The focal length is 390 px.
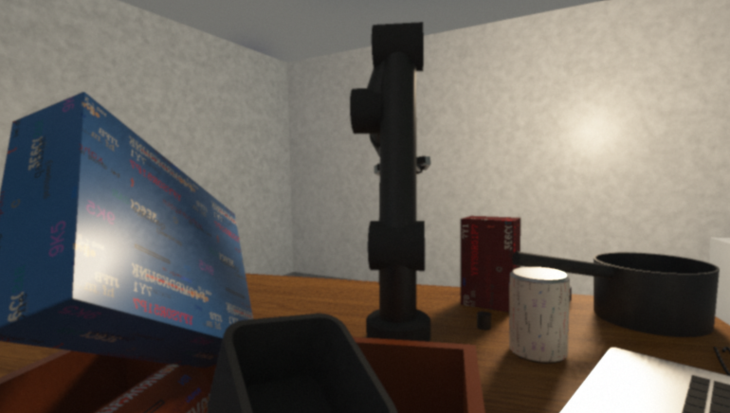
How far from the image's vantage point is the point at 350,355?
0.976ft

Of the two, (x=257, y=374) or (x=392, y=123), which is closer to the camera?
(x=257, y=374)

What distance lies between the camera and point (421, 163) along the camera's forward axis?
2.687 ft

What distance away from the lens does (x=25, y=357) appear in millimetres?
556

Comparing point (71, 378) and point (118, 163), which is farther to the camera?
point (71, 378)

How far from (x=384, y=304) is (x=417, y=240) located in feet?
0.353

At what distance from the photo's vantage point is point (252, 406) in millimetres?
299

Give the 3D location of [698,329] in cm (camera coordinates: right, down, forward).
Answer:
(49.0, 18.0, 56.2)

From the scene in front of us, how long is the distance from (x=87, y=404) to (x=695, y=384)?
0.640m

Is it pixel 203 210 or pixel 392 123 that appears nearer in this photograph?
pixel 203 210

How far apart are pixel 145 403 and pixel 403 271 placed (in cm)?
33.3

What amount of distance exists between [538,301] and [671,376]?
0.157 m

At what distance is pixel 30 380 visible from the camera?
0.357 meters

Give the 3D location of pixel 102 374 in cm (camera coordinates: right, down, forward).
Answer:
(-27.9, 18.0, 42.9)

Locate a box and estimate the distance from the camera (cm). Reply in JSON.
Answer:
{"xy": [487, 260], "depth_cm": 70.0}

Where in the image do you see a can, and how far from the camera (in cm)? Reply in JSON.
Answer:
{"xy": [538, 314], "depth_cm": 48.9}

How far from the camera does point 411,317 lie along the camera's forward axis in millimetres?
560

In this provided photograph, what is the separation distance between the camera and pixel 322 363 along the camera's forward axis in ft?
1.086

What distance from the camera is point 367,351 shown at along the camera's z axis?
39.5 cm

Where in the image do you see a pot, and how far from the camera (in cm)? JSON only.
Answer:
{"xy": [645, 290], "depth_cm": 57.8}
